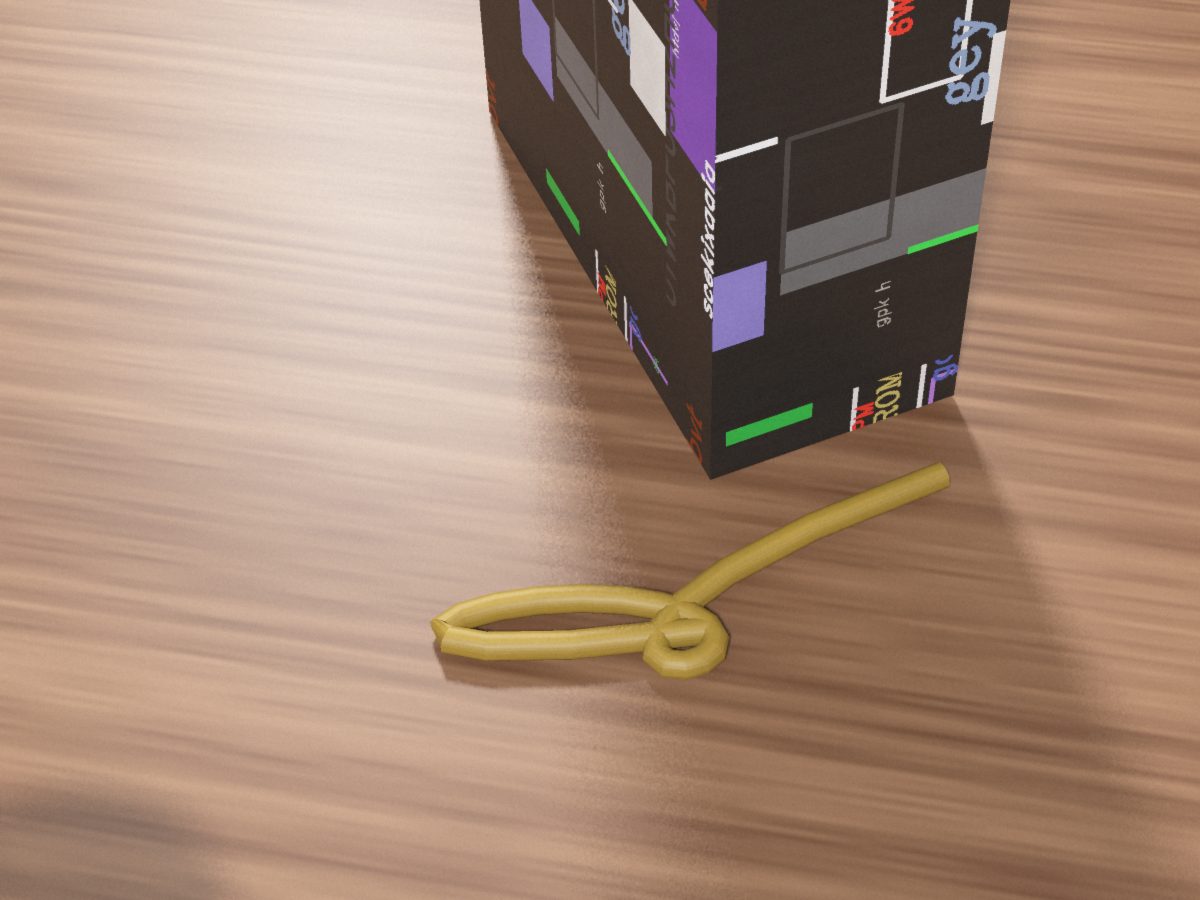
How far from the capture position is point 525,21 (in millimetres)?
517

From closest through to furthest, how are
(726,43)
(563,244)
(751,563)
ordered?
(726,43) < (751,563) < (563,244)

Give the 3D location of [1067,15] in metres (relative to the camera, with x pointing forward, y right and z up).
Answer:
(0.602, 0.131, 0.122)

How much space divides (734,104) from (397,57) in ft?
0.69

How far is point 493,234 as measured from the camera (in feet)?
1.81

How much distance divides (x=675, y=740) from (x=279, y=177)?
0.669 ft

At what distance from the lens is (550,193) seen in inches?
21.55

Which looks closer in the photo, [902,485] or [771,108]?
[771,108]

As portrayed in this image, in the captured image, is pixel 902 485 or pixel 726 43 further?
pixel 902 485

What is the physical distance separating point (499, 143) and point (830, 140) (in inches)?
6.41

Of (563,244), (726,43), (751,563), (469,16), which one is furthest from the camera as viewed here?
(469,16)

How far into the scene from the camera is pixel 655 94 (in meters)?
0.44

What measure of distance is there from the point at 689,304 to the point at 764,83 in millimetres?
69

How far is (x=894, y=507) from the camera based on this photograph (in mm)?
485

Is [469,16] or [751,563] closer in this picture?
[751,563]

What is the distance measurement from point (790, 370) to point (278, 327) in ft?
0.44

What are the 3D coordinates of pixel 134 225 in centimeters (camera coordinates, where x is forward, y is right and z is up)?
(55.7, -12.1, 5.8)

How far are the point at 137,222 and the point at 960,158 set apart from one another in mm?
224

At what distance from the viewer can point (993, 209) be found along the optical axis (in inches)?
21.71

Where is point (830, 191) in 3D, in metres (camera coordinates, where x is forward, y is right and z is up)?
(0.440, 0.047, 0.053)

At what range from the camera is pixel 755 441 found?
0.49m

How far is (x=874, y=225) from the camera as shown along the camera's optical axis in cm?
45.3

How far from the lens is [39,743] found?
454 mm
